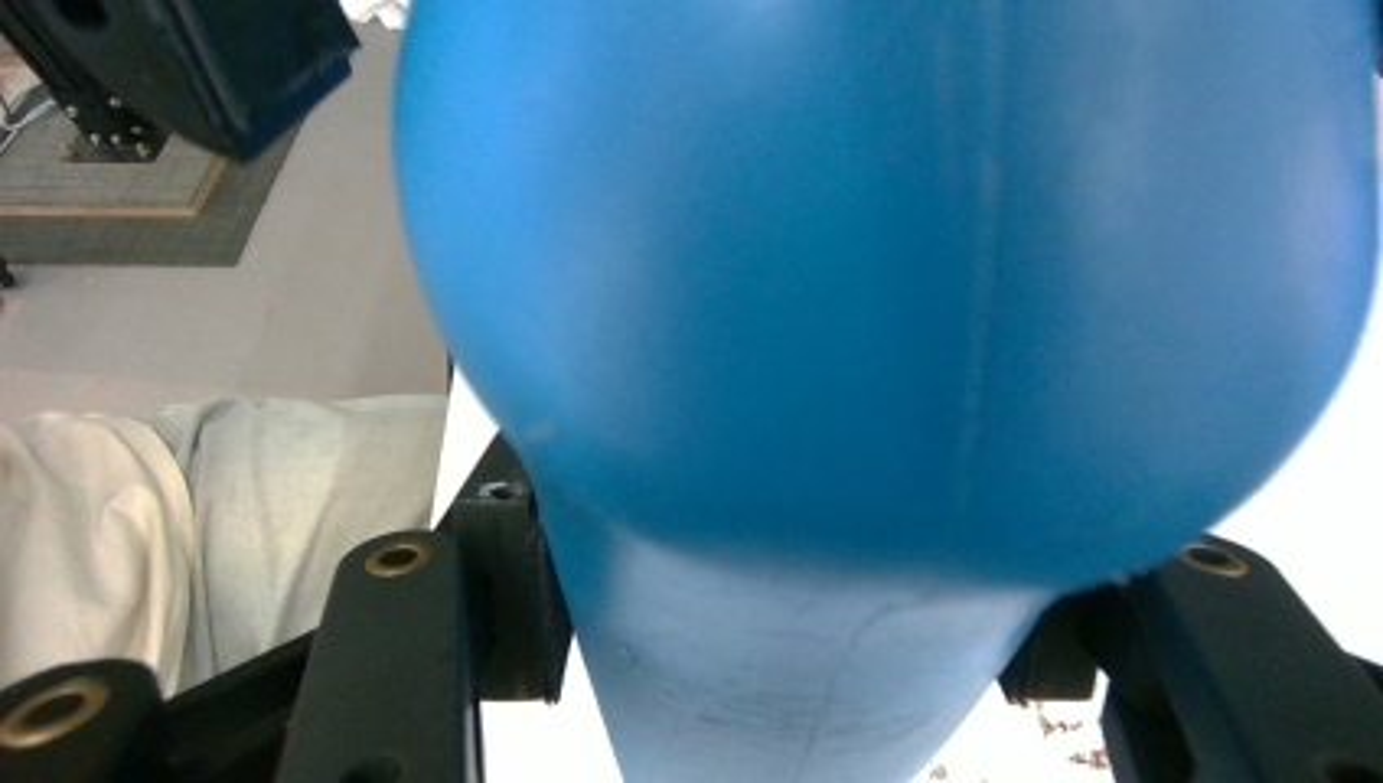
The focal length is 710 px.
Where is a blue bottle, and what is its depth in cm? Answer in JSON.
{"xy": [882, 278], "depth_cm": 4.2}
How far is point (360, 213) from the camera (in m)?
1.250
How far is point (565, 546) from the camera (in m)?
0.067
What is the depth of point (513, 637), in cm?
7.8
